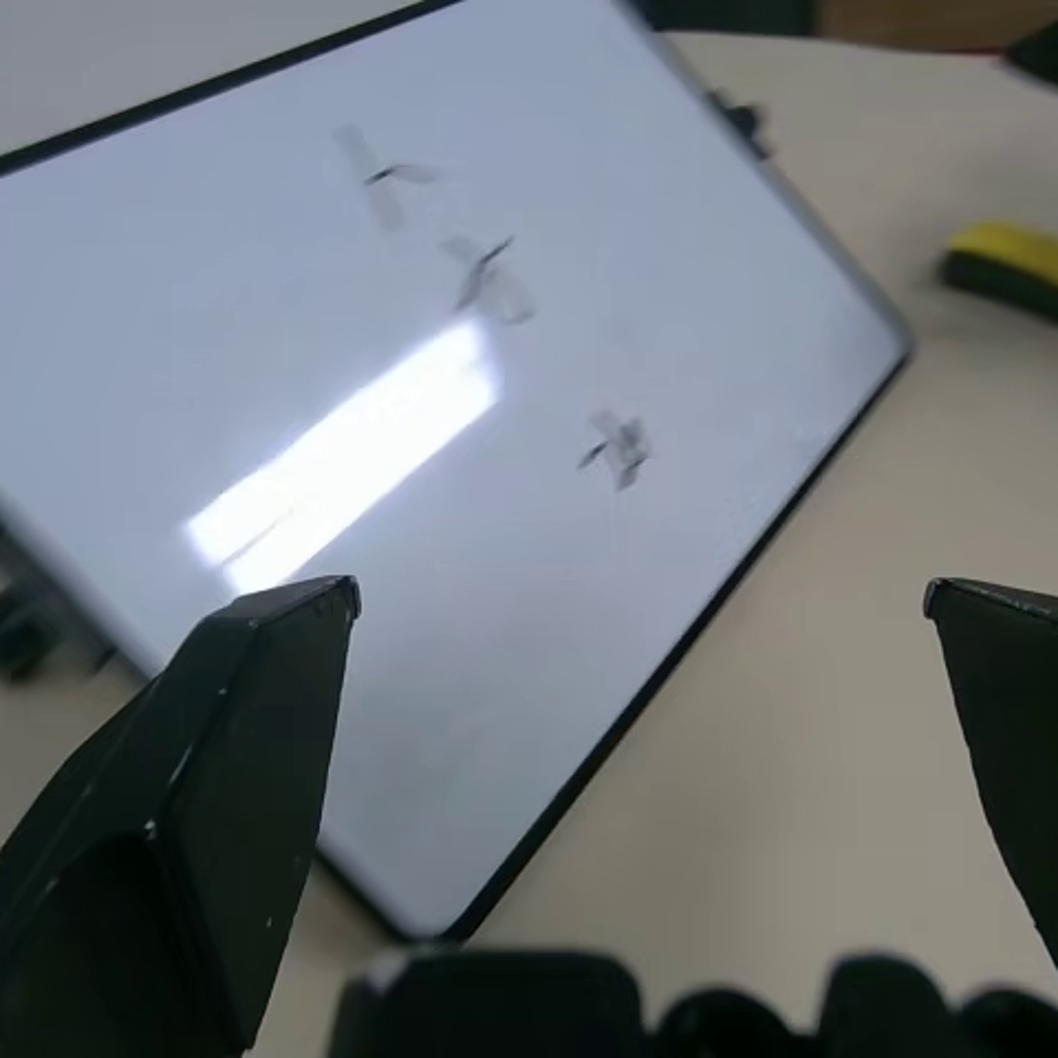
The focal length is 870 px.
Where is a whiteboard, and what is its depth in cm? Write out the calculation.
Pixel: (270, 400)
Endpoints: (129, 111), (692, 638)
Size in pixels = √((692 - 129)² + (638 - 111)²) = 771 px
Real size ≈ 19.5 cm
Depth = focal length · real size / size in pixels = 870 · 19.5 / 771 = 22.0 cm
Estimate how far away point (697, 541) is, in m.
0.25
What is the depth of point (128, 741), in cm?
6.4
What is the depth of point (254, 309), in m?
0.20
